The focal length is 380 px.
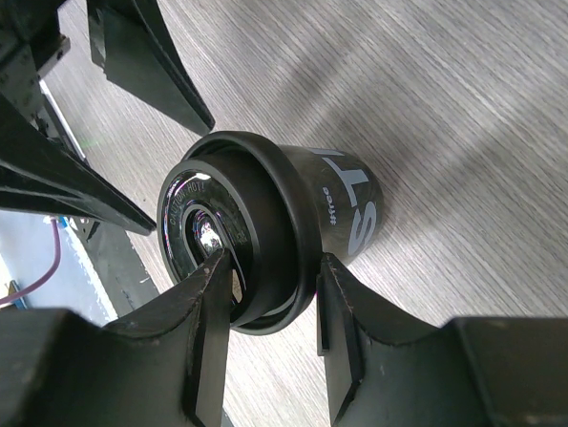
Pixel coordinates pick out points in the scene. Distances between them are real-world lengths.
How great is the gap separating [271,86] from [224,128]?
0.055 m

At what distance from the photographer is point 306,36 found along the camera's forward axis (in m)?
0.227

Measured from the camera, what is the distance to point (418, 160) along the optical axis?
0.198 metres

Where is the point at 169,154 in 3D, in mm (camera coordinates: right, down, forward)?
(-103, -53, 338)

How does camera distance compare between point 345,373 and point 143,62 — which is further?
point 143,62

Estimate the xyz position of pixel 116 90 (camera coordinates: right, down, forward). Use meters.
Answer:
(-0.168, -0.124, 0.374)

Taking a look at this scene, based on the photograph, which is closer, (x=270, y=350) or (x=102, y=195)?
(x=102, y=195)

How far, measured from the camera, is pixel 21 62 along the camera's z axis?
0.157 meters

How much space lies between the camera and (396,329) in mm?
71

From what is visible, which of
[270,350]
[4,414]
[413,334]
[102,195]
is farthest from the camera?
[270,350]

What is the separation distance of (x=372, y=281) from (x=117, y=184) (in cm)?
30.5

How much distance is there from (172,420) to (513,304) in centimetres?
17.3

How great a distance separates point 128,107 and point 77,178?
9.52 inches

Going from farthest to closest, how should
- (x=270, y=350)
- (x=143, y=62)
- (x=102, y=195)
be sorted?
(x=270, y=350), (x=143, y=62), (x=102, y=195)

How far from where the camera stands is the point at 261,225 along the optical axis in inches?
5.03

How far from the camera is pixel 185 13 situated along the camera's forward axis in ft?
0.956

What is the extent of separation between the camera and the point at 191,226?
0.159 meters

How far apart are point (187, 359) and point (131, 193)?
1.164 ft

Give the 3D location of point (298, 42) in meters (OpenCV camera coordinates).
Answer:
(0.009, -0.106, 0.231)

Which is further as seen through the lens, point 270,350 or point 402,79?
point 270,350

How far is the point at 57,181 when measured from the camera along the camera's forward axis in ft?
0.481

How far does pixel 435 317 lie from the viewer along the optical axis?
20.7 cm

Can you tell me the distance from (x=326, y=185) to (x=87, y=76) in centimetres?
37.3
